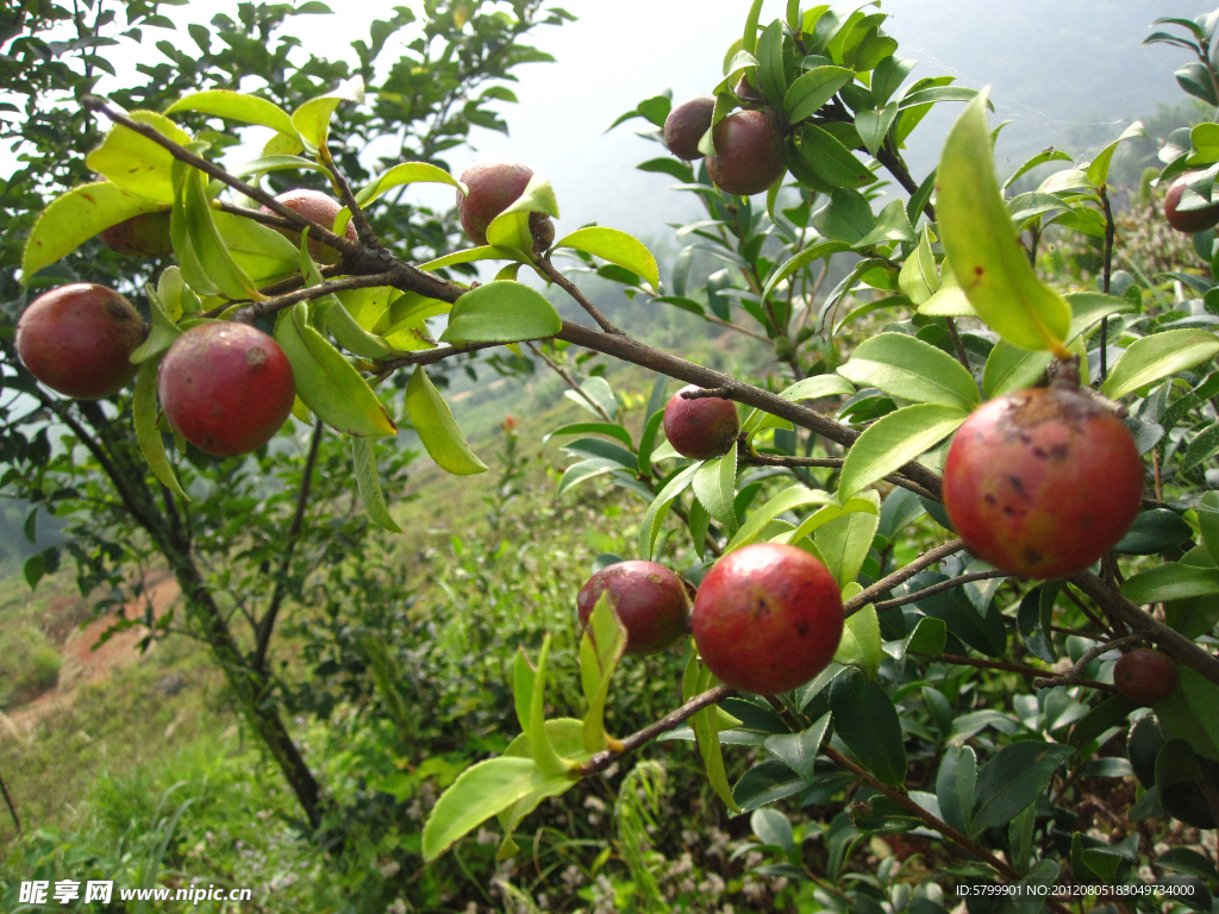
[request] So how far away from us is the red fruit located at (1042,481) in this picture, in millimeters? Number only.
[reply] 142
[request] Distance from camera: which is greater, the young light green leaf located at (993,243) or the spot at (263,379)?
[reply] spot at (263,379)
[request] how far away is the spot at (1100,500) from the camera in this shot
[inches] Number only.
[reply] 5.6
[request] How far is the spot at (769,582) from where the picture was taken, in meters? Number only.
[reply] 0.171
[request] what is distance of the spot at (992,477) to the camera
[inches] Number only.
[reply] 5.8
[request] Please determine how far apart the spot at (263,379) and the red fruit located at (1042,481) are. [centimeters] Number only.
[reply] 16.3
